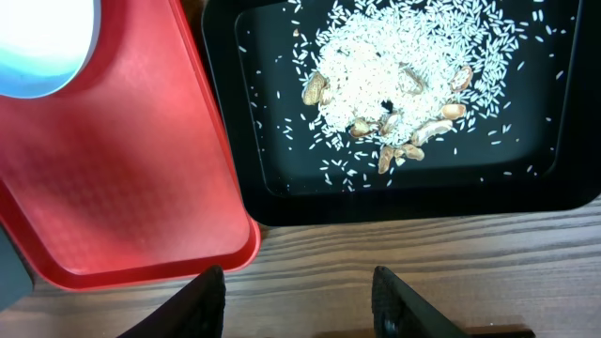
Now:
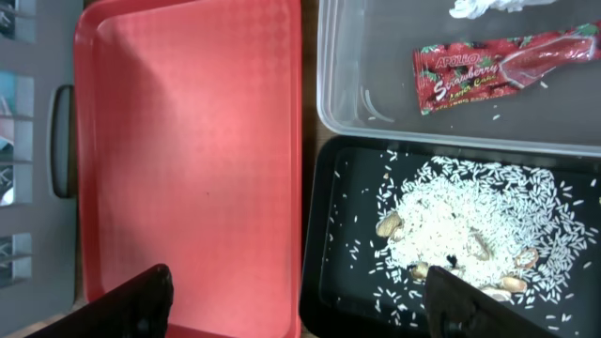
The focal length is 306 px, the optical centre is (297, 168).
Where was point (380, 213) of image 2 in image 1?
[302, 79]
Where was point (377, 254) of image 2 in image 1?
[311, 126]
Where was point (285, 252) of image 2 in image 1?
[219, 156]
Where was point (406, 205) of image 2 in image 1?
[326, 60]
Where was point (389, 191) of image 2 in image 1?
[304, 50]
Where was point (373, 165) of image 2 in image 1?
[278, 24]
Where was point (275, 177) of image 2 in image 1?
[177, 77]
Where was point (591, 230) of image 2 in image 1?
[521, 25]
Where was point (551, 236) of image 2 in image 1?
[482, 45]
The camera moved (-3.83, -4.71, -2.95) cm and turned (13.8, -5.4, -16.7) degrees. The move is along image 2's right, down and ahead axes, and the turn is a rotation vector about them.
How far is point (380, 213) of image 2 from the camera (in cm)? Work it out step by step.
Match in image 1: (302, 79)
Lens distortion: small
Corrected for the turn = (302, 79) rotated by (-13.8, 5.4, 16.7) degrees = (344, 163)
Disparity in y = 163 - 213 = -50 px
Pixels from centre = 163 - 168 = -5 px
Depth = (focal length * move down - pixels from centre * move ahead) / disparity = (306 * (-4.71) - (-5) * (-2.95)) / (-50) = (-1441.26 - 14.75) / (-50) = -1456.01 / (-50) = 29.1 cm
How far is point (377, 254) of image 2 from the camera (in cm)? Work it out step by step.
Match in image 1: (311, 126)
Lens distortion: small
Corrected for the turn = (311, 126) rotated by (-13.8, 5.4, 16.7) degrees = (341, 209)
Disparity in y = 209 - 254 = -45 px
Pixels from centre = 209 - 168 = 41 px
Depth = (focal length * move down - pixels from centre * move ahead) / disparity = (306 * (-4.71) - 41 * (-2.95)) / (-45) = (-1441.26 - (-120.95)) / (-45) = -1320.31 / (-45) = 29.3 cm
